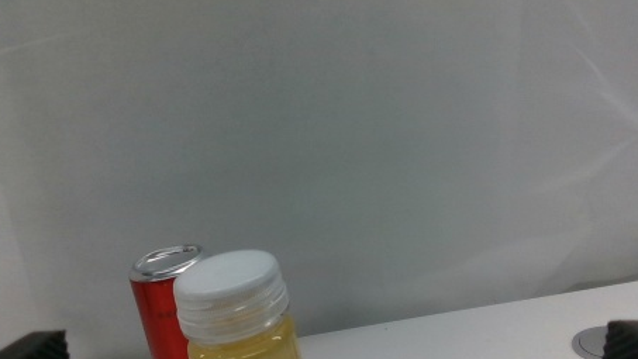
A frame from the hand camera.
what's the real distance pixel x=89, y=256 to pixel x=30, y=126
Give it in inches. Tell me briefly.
The straight-line distance between pixel x=89, y=256 and pixel x=30, y=126 is 5.2 inches.
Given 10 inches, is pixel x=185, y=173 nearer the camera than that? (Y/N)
N.
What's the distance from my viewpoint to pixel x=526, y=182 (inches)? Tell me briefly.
The distance from the camera to pixel x=526, y=182 is 24.3 inches.
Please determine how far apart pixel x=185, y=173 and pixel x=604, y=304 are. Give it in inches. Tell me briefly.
The distance separating pixel x=185, y=173 and pixel x=604, y=304 is roughly 15.7 inches.
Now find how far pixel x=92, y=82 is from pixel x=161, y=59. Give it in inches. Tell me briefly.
distance from pixel x=161, y=59 to pixel x=92, y=82 is roughly 2.5 inches
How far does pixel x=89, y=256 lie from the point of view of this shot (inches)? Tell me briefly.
The depth at pixel x=89, y=256 is 23.6 inches.
